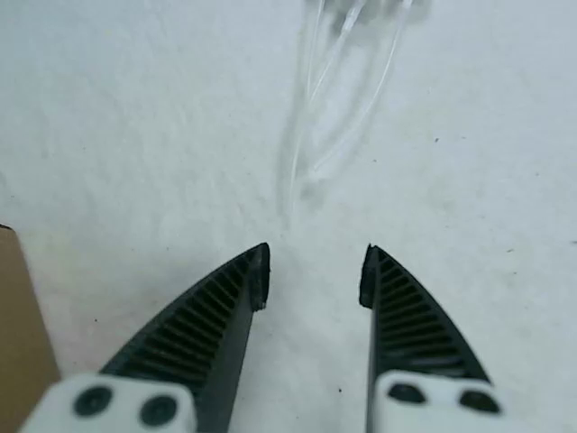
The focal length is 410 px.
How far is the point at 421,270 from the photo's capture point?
0.178 meters

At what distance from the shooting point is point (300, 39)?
21.5 cm

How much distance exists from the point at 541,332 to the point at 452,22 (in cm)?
15.5

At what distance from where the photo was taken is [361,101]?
0.665 ft

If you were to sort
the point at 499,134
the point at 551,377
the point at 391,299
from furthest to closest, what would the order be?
1. the point at 499,134
2. the point at 551,377
3. the point at 391,299

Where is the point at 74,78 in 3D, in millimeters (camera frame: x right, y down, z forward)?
(-121, -75, 221)

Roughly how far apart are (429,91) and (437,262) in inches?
3.34

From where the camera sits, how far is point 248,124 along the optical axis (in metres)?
0.204

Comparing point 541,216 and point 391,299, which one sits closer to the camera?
point 391,299

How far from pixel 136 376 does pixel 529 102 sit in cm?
20.2

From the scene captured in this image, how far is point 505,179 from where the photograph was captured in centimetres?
18.6

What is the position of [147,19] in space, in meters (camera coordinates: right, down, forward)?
(-0.084, -0.110, 0.227)

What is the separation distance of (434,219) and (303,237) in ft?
0.195

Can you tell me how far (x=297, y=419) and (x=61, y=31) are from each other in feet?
0.786

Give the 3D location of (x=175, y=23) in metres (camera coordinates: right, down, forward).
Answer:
(-0.067, -0.107, 0.225)

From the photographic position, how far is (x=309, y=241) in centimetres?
18.5

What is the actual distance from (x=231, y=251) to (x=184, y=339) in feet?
0.303

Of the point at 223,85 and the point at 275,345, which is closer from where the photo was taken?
the point at 275,345

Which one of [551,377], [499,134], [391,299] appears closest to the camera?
[391,299]

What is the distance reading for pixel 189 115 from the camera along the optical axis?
8.21 inches

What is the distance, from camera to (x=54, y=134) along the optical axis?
212 mm

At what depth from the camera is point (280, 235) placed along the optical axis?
0.187 meters

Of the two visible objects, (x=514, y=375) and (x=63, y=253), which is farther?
(x=63, y=253)
